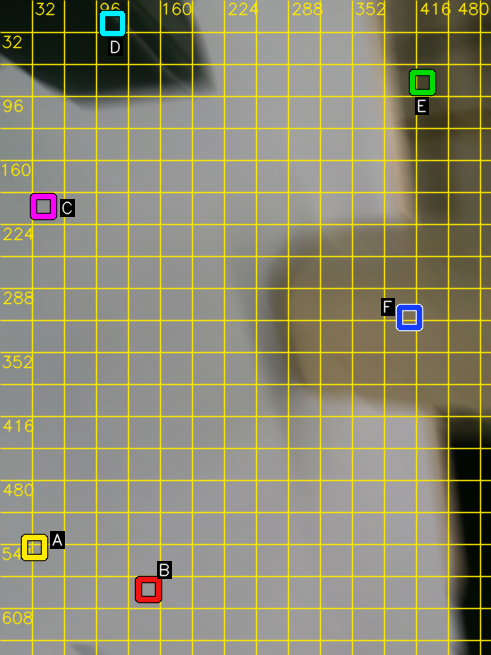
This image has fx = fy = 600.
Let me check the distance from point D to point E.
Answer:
152.6 cm
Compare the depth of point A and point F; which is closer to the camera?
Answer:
point A
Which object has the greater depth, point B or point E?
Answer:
point E
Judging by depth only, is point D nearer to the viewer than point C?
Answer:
yes
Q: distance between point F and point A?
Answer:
18.3 cm
